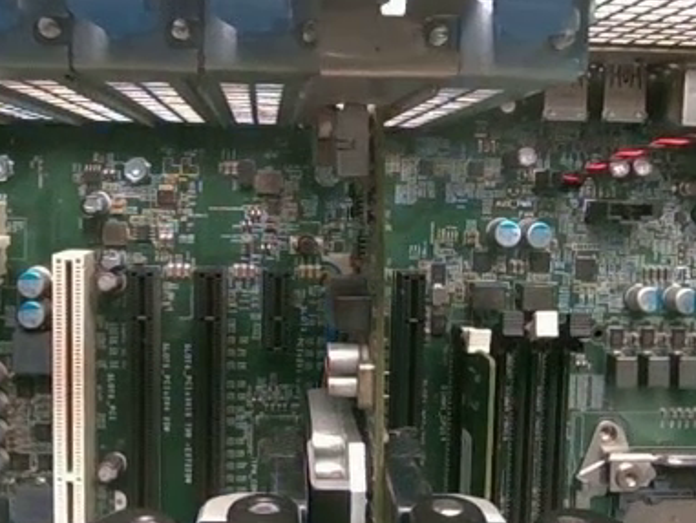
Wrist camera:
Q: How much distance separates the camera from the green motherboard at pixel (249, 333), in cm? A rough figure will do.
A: 23 centimetres from the camera.
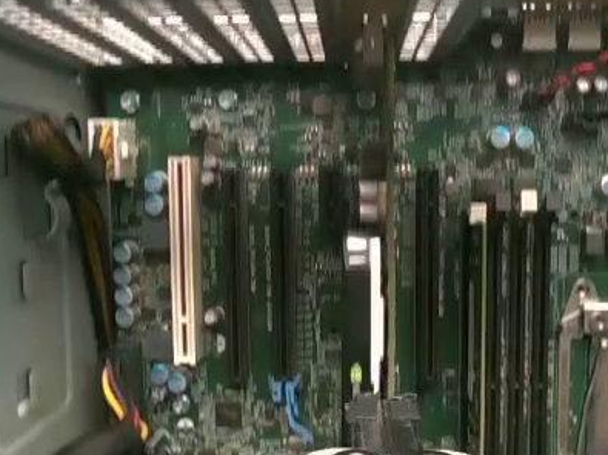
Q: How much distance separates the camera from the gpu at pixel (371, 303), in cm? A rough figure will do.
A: 18 centimetres from the camera.
